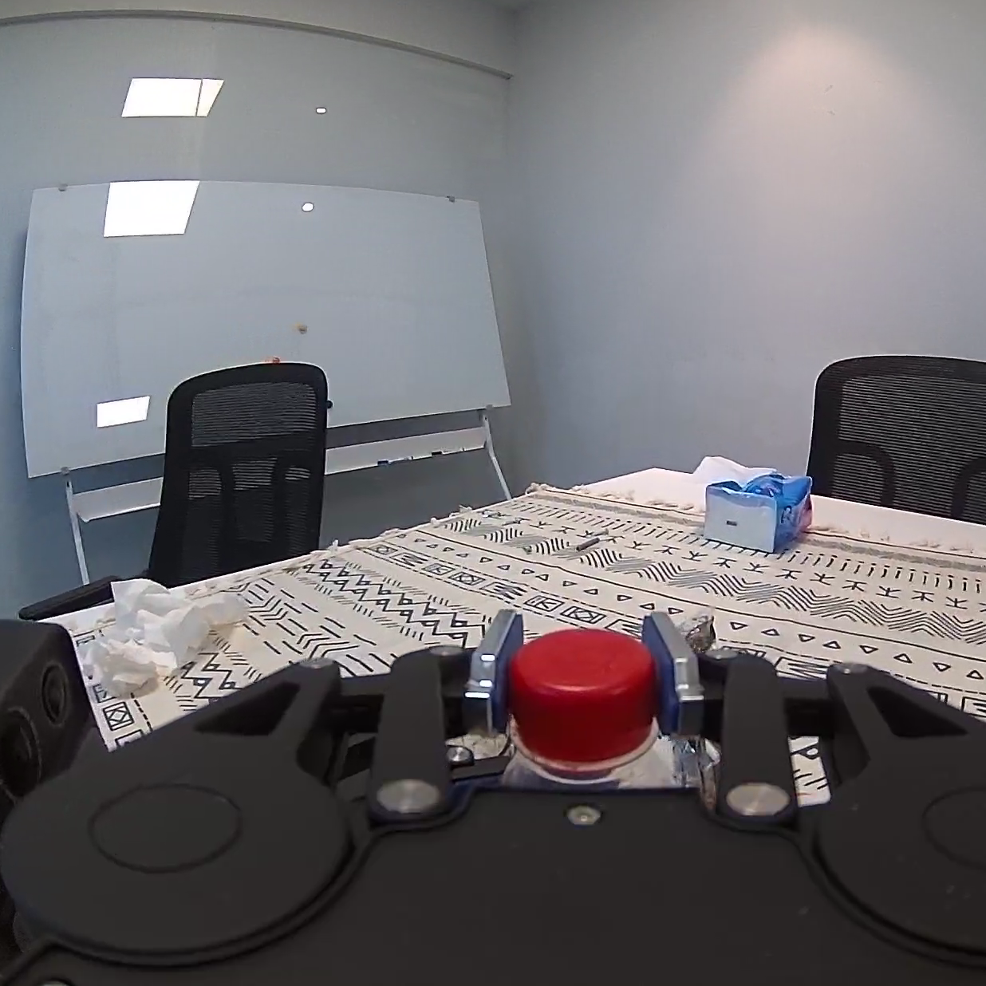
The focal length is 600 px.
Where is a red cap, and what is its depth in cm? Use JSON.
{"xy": [581, 688], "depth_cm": 10.6}
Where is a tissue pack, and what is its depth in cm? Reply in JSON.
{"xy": [767, 512], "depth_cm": 72.4}
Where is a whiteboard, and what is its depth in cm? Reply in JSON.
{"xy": [372, 285], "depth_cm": 200.8}
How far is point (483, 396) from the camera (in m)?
2.35
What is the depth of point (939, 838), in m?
0.04
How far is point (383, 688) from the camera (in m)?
0.09
